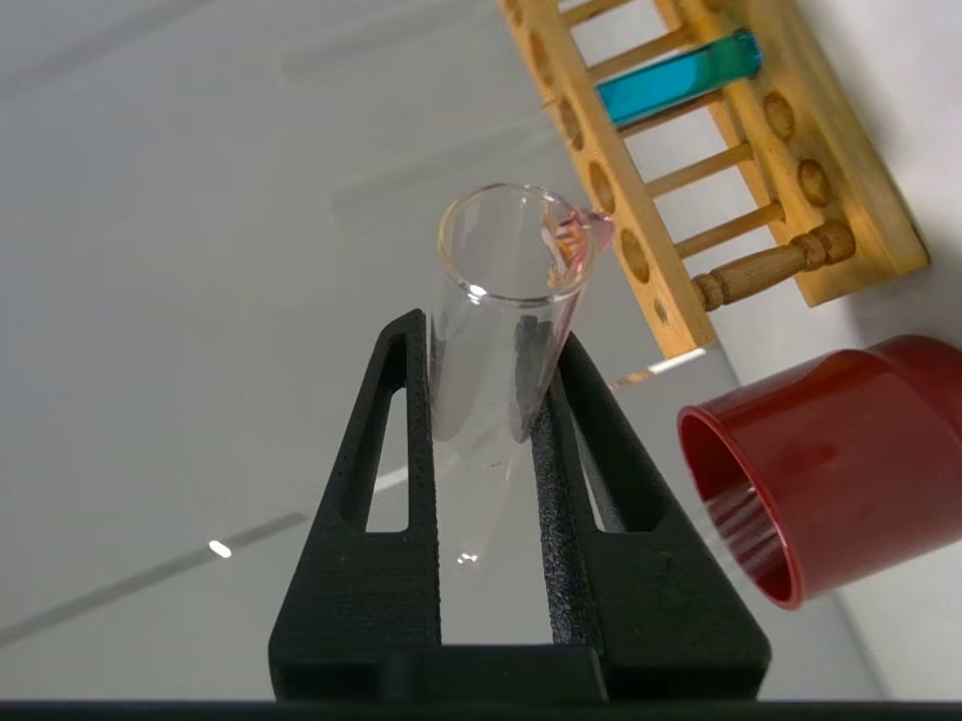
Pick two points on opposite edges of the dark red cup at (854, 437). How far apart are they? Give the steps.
Real size ~ 7.4 cm
Endpoints: (821, 357), (905, 559)
Size in the image = sqrt((905 - 821)**2 + (559 - 357)**2) = 219 px
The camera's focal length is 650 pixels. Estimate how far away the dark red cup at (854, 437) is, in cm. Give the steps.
Depth = focal length * real size / size in the image = 650 * 7.4 / 219 = 22.0 cm
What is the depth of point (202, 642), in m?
0.45
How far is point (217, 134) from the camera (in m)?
0.48
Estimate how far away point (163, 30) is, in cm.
49.7
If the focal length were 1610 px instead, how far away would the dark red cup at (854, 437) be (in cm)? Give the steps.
Depth = focal length * real size / size in the image = 1610 * 7.4 / 219 = 54.4 cm
